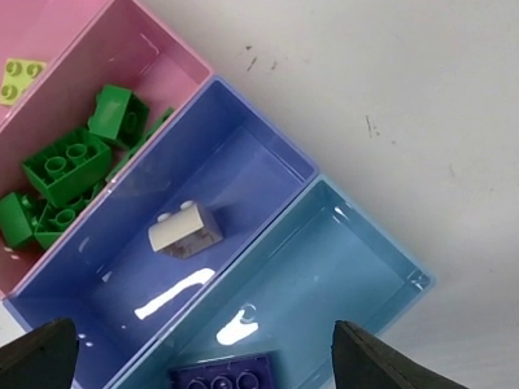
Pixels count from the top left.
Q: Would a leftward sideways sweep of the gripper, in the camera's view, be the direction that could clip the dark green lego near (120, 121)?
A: yes
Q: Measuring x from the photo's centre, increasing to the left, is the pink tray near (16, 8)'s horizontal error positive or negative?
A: positive
